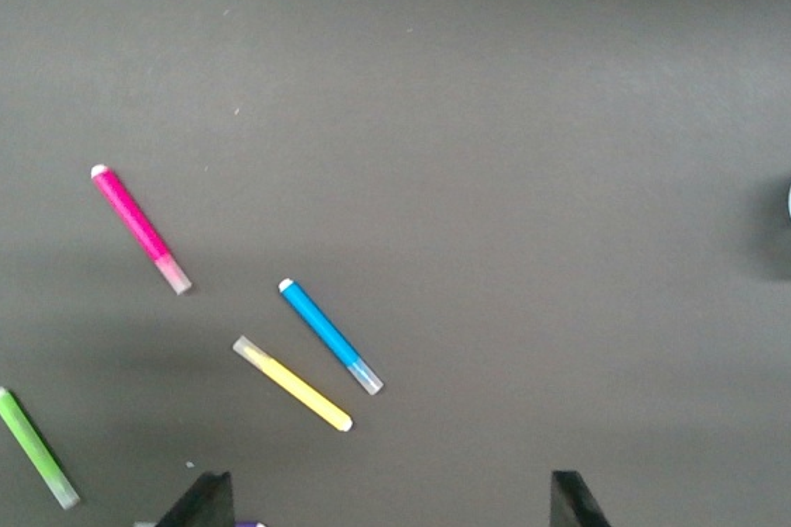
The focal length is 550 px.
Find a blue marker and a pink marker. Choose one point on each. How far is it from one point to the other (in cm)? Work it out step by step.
Blue marker: pixel (292, 293), depth: about 49.6 cm
Pink marker: pixel (106, 177), depth: about 48.8 cm
Gap in the image plane: about 19.8 cm
Depth gap = 49.6 - 48.8 = 0.8 cm
Straight-line distance = sqrt(gap in the image plane^2 + depth gap^2) = sqrt(19.8^2 + 0.8^2) = 19.8 cm
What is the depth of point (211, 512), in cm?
13.7
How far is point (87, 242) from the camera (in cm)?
50.5
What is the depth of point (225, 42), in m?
0.470
